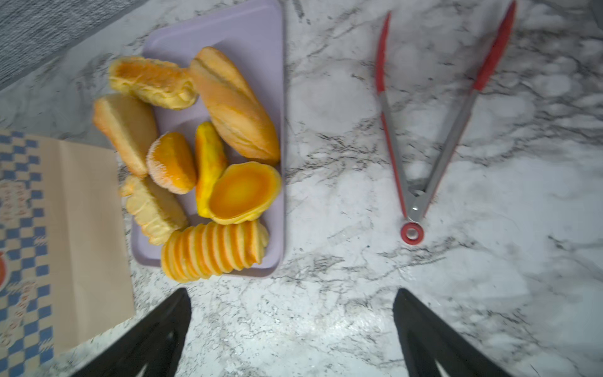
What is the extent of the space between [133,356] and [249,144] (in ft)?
0.74

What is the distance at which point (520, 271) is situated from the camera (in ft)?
0.70

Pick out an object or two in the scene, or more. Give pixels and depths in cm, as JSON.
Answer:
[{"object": "lavender tray", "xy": [248, 29], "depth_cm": 33.1}]

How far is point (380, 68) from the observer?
26.3cm

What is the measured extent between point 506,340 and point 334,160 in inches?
9.77

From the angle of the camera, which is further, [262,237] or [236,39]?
[236,39]

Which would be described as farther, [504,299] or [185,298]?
[504,299]

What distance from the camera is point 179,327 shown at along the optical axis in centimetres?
8.8

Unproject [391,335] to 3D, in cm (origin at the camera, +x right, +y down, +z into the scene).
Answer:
(11.4, 16.6, 24.2)

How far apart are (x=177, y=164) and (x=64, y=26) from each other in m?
0.52

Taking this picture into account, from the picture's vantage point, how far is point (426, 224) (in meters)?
0.24

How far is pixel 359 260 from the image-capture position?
0.26 metres

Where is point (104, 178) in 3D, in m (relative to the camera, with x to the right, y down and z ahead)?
(-0.329, -0.004, 0.368)

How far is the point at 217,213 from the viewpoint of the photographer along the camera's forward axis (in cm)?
24.6

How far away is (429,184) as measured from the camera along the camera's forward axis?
0.23 metres

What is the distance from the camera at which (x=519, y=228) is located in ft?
0.71

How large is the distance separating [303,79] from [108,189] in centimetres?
37.5

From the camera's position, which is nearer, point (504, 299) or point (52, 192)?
point (504, 299)
